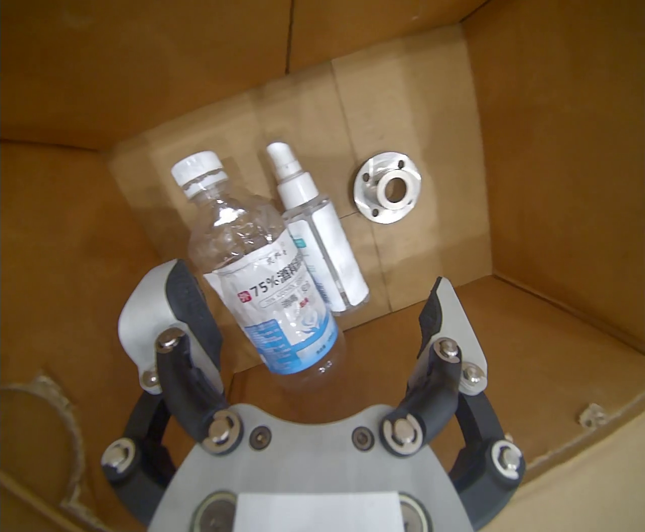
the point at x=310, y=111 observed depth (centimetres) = 18.1
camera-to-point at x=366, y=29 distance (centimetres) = 13.9
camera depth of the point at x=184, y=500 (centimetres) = 4.8
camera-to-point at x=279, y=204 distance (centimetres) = 19.9
